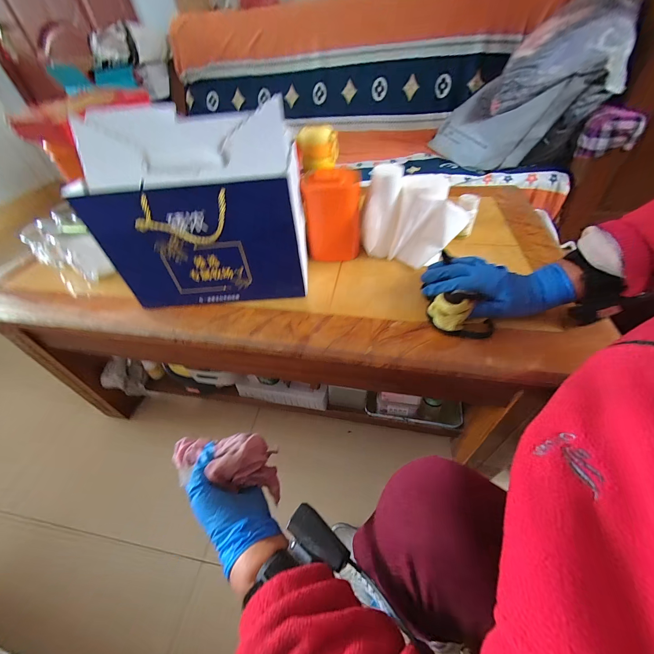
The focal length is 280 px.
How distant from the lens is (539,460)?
0.18 meters

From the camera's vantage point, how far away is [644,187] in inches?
39.54

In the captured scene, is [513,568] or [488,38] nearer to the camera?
[513,568]

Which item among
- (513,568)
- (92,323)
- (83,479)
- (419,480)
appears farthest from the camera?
(83,479)

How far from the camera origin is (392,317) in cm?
45.2

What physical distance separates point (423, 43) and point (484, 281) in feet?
4.35

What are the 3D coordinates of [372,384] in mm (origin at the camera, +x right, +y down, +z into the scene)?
(79, 100, 492)

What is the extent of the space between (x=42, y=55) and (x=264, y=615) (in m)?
2.73

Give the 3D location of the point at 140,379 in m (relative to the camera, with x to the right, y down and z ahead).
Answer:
(-0.528, 0.149, 0.799)

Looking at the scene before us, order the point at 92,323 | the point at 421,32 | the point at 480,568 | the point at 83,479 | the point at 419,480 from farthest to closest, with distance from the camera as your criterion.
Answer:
the point at 421,32, the point at 83,479, the point at 92,323, the point at 419,480, the point at 480,568

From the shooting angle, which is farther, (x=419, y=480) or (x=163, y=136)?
(x=163, y=136)

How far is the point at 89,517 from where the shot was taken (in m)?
0.66

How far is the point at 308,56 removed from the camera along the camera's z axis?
123.4 cm

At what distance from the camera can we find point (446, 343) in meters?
0.41

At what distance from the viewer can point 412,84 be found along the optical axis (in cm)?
121.3

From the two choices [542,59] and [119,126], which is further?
[542,59]

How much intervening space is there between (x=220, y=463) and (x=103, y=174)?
1.371 feet

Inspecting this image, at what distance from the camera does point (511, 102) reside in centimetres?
98.3

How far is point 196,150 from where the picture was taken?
0.38m

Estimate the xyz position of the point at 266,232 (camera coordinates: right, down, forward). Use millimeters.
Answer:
(-90, -141, 418)

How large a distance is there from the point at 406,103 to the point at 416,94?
4.7 cm

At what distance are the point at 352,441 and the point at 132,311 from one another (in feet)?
2.03

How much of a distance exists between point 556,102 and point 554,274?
2.980ft
